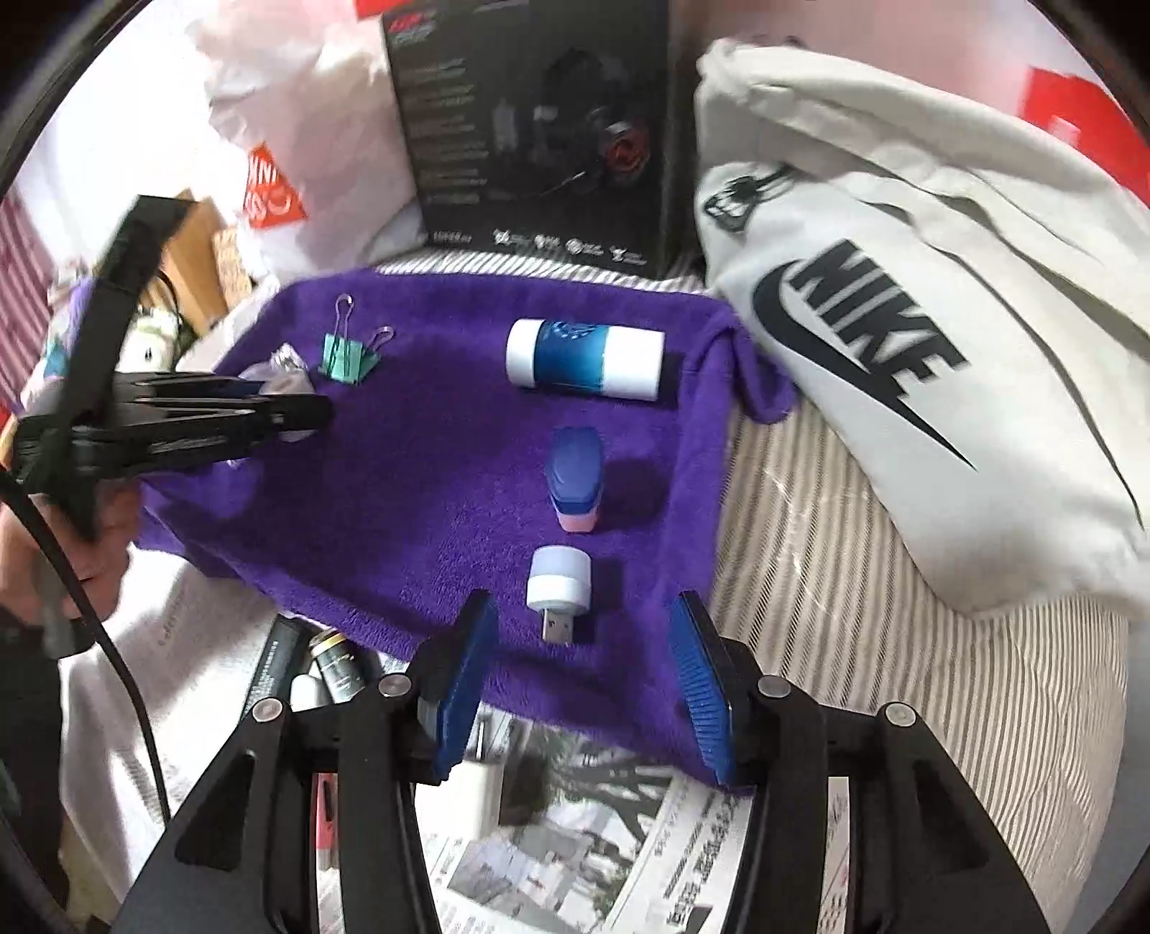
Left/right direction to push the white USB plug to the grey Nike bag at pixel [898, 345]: right.
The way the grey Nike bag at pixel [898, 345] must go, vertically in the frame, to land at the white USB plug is down.
